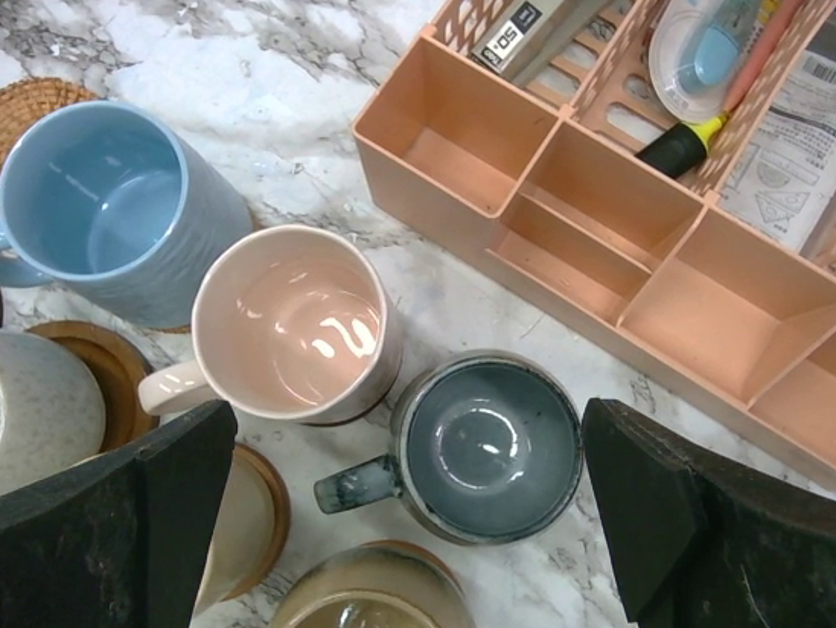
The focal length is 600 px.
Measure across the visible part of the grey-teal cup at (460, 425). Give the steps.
Actual span ≈ 8.0 cm
Endpoints: (436, 533), (478, 351)
Span in pixels = √((478 - 436)² + (533 - 351)²) = 187 px
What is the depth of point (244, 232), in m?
0.343
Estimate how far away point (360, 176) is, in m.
0.376
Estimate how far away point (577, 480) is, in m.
0.255
